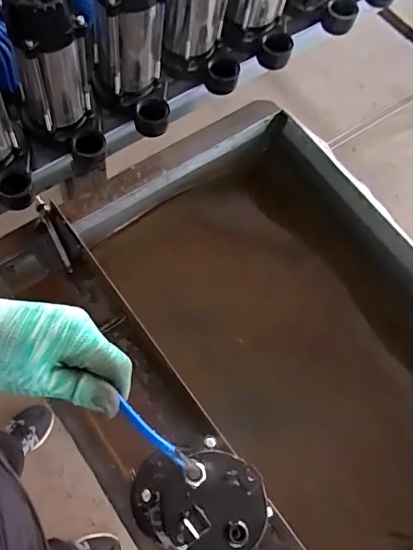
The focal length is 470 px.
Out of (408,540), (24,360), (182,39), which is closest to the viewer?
(24,360)

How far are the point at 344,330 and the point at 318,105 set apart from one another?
46.17 inches

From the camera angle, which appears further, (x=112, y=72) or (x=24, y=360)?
(x=112, y=72)

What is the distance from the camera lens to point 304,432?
0.805m

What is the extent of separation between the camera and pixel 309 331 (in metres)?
0.845

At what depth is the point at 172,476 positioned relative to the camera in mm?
358

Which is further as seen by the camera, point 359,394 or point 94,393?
point 359,394

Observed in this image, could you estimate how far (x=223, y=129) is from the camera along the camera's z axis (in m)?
0.841

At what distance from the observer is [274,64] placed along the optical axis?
889 mm

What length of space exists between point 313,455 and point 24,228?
60.1cm

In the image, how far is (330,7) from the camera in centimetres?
95.3

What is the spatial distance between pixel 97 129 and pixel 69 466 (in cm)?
95.8

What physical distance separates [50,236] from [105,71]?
30.5 cm

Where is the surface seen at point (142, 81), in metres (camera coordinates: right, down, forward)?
(-0.114, -0.305, 0.784)

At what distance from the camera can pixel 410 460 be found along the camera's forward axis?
30.94 inches

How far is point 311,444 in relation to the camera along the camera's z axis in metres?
0.801

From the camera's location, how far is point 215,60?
0.851 m

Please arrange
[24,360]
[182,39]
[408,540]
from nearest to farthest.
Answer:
[24,360], [408,540], [182,39]

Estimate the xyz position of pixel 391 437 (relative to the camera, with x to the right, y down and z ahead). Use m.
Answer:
(0.294, 0.277, 0.798)

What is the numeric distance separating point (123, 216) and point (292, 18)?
503 millimetres

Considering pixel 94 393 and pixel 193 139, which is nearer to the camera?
pixel 94 393

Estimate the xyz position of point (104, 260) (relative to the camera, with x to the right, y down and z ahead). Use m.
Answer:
(-0.187, -0.019, 0.805)

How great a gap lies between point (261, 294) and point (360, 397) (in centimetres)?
24.0
